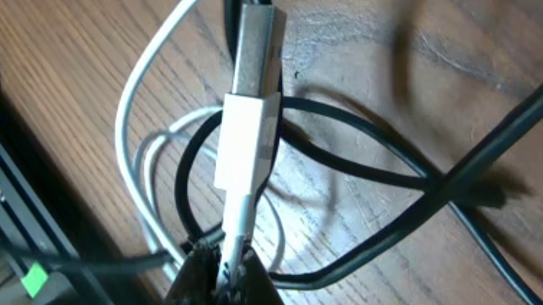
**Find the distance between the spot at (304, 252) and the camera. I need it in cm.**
About 21.2 centimeters.

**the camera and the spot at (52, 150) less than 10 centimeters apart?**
No.

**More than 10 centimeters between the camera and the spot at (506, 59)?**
Yes.

